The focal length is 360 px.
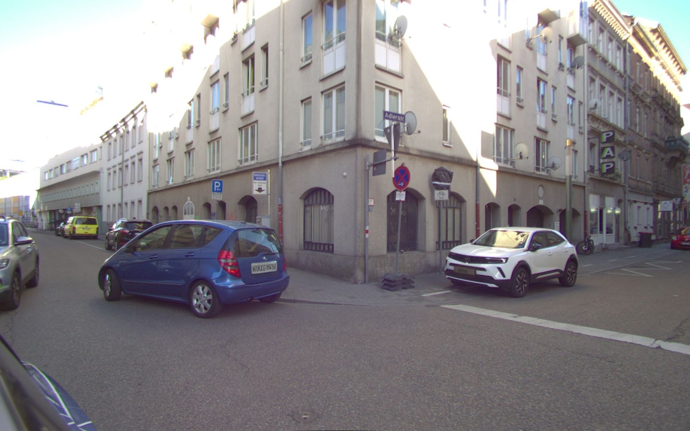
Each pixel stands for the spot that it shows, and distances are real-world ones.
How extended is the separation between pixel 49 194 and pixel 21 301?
60.6 meters

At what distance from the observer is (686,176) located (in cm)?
3585

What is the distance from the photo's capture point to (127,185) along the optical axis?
98.1ft

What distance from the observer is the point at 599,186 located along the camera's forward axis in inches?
802

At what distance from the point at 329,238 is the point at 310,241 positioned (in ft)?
3.32

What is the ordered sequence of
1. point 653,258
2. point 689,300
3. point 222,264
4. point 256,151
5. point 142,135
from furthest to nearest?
point 142,135 > point 653,258 > point 256,151 > point 689,300 > point 222,264

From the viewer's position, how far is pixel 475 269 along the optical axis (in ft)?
26.2

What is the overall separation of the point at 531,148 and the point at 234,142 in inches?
495

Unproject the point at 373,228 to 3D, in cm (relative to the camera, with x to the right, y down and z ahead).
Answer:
(90, 37, 950)

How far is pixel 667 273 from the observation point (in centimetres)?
1235

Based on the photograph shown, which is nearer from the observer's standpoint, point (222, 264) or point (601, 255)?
point (222, 264)

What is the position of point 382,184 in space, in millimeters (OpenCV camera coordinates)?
(1173, -791, 9750)

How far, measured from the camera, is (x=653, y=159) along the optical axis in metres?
28.4

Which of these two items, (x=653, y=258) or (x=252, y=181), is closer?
(x=252, y=181)

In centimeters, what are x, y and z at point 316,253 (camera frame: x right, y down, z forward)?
(-70, 115, 1085)

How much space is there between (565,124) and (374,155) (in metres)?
13.7

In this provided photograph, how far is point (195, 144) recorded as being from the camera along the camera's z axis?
18.4 metres

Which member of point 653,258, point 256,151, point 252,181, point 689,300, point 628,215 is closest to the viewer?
point 689,300

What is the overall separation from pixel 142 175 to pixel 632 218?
35202 mm

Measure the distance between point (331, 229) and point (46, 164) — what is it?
68.1 meters

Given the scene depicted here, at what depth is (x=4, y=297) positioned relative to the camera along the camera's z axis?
5756 mm

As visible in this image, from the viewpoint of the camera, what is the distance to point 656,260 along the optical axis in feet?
55.2

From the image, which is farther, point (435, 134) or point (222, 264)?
point (435, 134)
